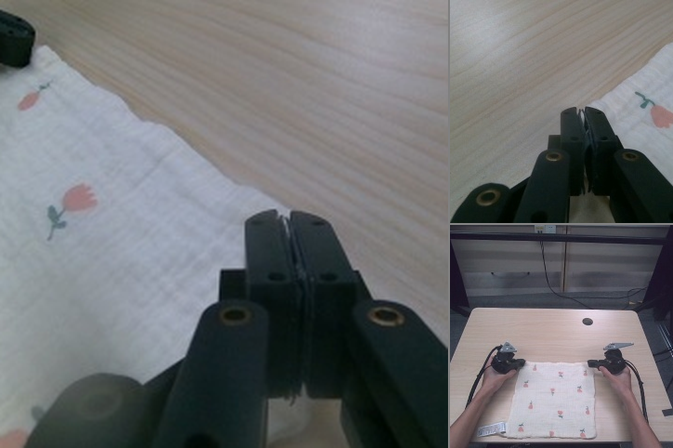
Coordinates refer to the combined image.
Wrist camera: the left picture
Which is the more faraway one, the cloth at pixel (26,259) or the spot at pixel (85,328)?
the cloth at pixel (26,259)
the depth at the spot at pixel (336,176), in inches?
6.3in
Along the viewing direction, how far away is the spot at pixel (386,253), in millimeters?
137mm
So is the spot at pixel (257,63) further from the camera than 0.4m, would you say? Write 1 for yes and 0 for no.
0
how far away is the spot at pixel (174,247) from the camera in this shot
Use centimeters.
16.3cm
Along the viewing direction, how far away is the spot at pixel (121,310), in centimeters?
15.4cm
